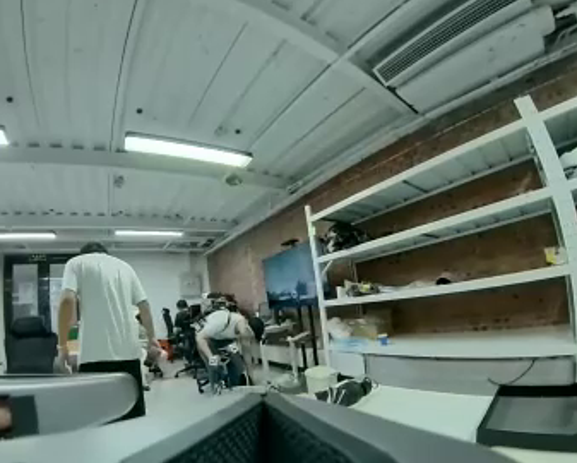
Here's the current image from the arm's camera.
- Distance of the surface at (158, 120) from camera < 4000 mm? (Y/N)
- Y
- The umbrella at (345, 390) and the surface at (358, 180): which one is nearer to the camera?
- The umbrella at (345, 390) sits closer.
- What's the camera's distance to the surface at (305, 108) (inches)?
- Approximately 98.8 in.
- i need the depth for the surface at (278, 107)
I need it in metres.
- Roughly 2.427 m from the viewpoint.
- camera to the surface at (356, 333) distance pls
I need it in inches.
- Depth: 88.0 in.
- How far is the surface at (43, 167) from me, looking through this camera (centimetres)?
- Its depth is about 212.0 cm.
